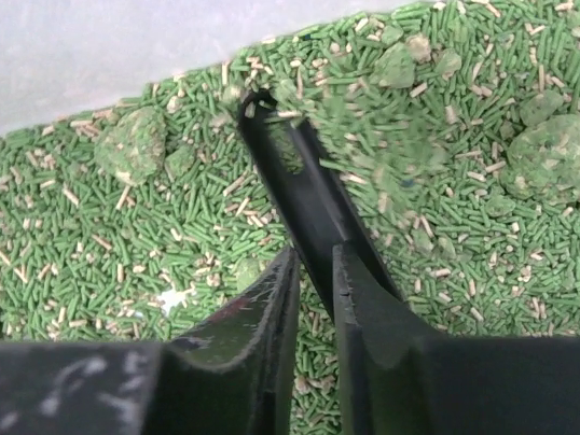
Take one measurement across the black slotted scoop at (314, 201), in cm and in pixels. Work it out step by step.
True size ≈ 2.2 cm
Endpoints: (282, 218), (343, 187)
Size in the image = √((343 − 282)² + (218 − 187)²) = 68 px
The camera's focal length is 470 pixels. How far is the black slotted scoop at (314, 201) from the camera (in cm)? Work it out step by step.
Distance = focal length × true size ÷ size in the image = 470 × 2.2 ÷ 68 = 15.2 cm
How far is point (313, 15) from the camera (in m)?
0.16
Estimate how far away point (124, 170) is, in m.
0.15
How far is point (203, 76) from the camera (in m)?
0.15
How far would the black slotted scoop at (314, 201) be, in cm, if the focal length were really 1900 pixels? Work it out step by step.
Distance = focal length × true size ÷ size in the image = 1900 × 2.2 ÷ 68 = 61.5 cm
